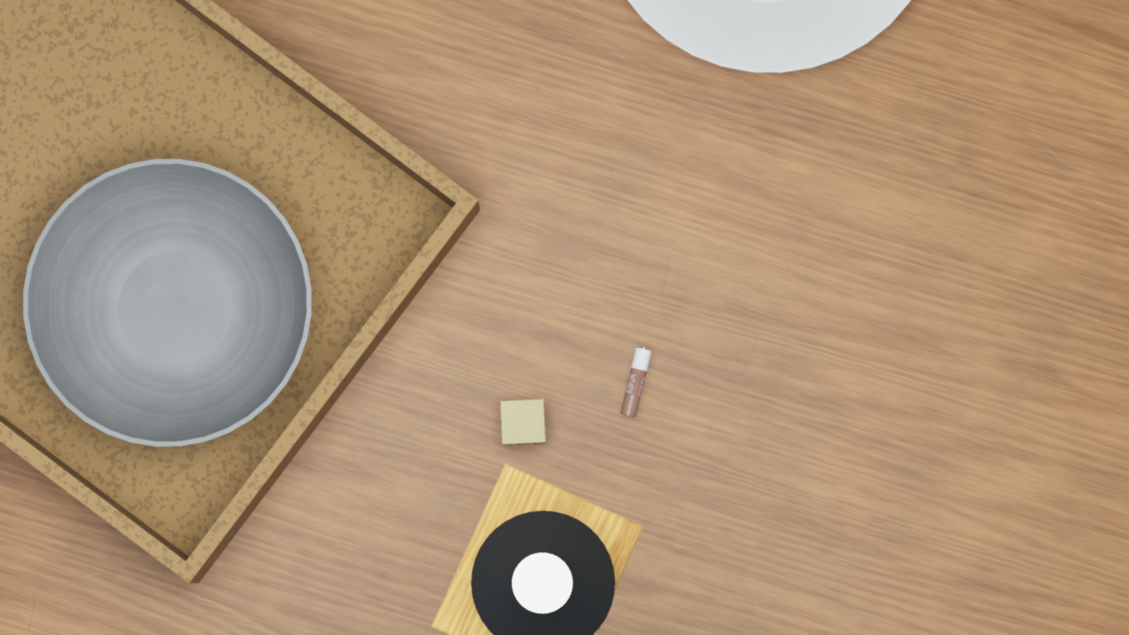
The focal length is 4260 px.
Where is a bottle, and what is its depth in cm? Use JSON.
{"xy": [543, 577], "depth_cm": 212.8}
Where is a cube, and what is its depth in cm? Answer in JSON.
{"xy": [522, 422], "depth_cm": 271.2}
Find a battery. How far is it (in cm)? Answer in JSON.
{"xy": [635, 382], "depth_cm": 273.0}
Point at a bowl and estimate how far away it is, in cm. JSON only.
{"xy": [167, 302], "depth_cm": 273.6}
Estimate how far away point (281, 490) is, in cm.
273.6
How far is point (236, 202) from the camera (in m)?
2.708
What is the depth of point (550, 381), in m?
2.741
